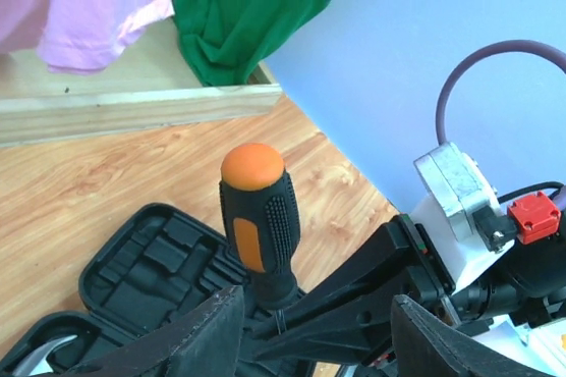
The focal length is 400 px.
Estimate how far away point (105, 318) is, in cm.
35.4
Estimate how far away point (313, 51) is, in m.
0.716
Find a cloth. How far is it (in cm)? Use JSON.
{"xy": [228, 36], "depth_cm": 58.2}
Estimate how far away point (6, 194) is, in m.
0.385
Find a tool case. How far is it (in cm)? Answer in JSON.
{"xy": [165, 262], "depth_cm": 41.8}
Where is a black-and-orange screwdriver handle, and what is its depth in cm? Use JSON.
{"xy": [258, 196], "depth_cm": 14.4}
